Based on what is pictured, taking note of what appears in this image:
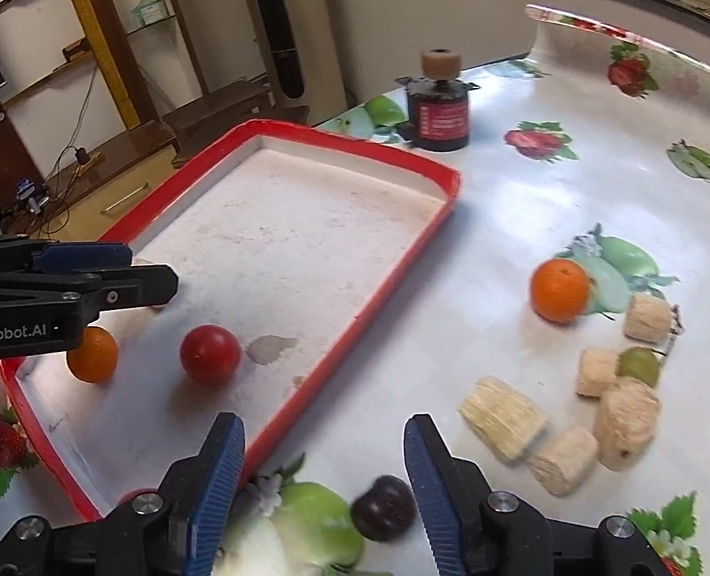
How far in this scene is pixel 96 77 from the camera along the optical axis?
4.989 ft

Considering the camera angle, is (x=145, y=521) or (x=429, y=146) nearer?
(x=145, y=521)

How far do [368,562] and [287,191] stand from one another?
0.870ft

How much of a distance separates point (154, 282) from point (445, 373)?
15.0 cm

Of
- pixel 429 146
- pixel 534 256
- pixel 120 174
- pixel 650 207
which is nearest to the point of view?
pixel 534 256

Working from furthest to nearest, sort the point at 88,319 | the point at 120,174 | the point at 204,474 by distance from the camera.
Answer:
1. the point at 120,174
2. the point at 88,319
3. the point at 204,474

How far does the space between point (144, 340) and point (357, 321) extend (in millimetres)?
142

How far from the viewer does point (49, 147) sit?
5.068 ft

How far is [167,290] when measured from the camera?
181mm

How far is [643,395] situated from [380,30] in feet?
6.525

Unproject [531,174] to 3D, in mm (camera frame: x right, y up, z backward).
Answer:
(149, 96, -321)

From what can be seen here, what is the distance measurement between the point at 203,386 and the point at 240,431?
0.116 meters

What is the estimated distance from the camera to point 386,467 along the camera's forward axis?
0.180 metres

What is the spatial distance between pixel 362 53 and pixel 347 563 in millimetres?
2182

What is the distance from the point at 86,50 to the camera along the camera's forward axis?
1.395 meters

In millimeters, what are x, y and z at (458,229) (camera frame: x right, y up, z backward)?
(73, 42, -285)

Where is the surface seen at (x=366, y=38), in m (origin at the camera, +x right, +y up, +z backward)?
(0.078, 1.231, -1.798)

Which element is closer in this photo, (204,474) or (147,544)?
(147,544)

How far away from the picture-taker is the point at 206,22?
1691 mm

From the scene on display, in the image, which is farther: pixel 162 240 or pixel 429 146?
pixel 429 146

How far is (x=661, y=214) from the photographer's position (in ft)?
0.895

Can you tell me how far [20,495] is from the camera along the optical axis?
164 millimetres

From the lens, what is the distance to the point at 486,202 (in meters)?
0.302
